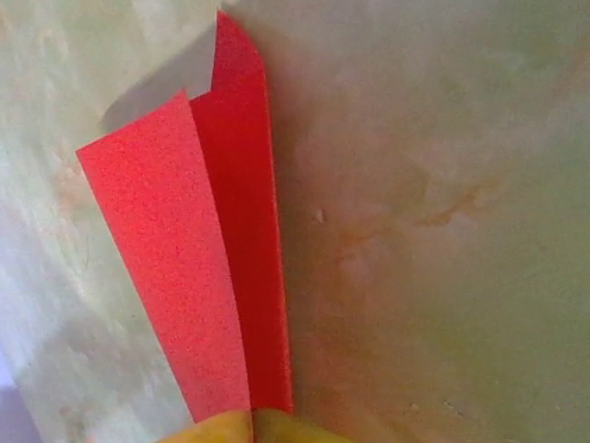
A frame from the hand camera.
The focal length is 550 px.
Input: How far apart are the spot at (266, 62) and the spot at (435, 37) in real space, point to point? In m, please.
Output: Roughly 0.031 m.
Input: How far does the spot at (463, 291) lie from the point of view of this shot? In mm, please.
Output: Roughly 77 mm.
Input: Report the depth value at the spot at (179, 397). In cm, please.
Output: Roughly 18.1 cm.
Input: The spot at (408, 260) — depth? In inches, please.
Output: Roughly 3.2 in.
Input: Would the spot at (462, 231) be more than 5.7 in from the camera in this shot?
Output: No.
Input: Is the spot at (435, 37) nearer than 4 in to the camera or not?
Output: Yes.
